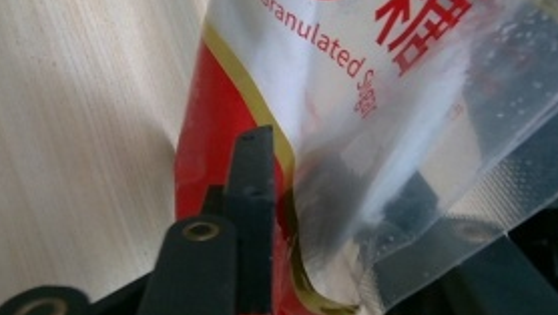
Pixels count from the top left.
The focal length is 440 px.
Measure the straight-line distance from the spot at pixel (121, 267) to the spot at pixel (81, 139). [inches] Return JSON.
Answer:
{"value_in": 2.0}
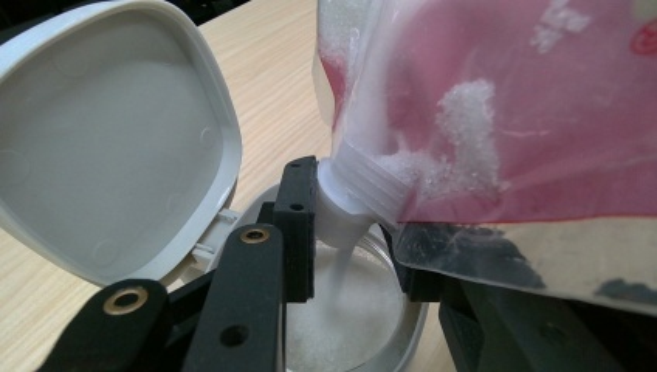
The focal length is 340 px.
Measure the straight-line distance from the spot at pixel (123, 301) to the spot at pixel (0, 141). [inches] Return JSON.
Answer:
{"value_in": 1.7}
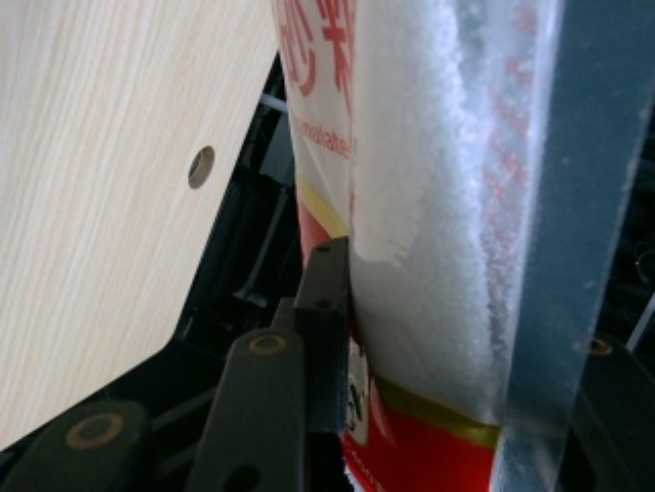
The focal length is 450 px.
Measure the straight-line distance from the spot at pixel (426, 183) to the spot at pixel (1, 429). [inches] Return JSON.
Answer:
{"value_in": 16.9}
